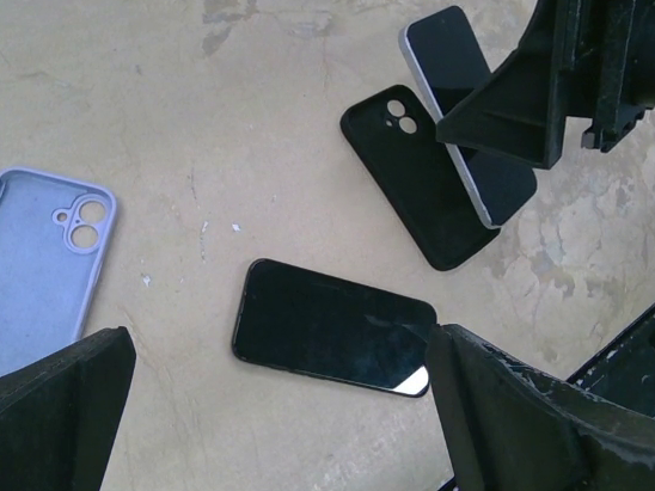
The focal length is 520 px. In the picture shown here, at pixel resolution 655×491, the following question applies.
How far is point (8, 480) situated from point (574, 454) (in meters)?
0.09

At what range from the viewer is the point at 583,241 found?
1.522 ft

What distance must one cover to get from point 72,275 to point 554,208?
1.289 feet

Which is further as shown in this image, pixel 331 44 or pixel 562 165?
pixel 562 165

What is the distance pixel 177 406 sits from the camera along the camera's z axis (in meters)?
0.32

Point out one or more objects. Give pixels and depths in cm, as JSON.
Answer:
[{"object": "phone case", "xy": [16, 281], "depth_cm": 30.0}, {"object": "black case", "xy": [404, 173], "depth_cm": 41.4}]

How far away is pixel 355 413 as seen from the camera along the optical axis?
1.157 ft

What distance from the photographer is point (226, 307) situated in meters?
0.34

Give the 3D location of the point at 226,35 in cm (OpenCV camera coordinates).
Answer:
(-8.0, -16.5, 40.0)

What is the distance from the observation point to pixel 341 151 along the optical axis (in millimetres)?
405

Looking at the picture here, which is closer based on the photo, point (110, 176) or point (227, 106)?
point (110, 176)

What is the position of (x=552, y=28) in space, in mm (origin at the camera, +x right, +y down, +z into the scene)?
(108, -105, 250)

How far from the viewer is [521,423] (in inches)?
3.57

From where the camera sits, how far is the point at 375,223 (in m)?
0.40

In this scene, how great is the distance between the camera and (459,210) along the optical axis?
1.382 feet

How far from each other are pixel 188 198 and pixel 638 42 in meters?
0.27

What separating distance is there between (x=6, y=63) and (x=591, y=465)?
0.40 meters
